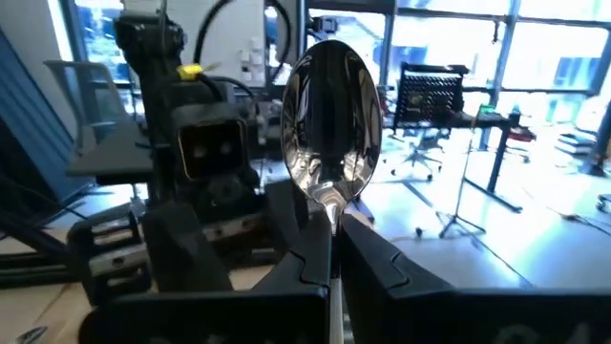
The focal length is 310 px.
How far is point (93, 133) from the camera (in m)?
1.942
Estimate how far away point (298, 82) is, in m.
0.121
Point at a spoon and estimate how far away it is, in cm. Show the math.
Position in the image: (331, 114)
Opposite edges: (281, 139), (380, 139)
Span in pixels = 380 - 281 = 99 px
Real span ≈ 3.9 cm
Depth = focal length · real span / span in pixels = 310 · 3.9 / 99 = 12.2 cm
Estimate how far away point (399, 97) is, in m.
2.053
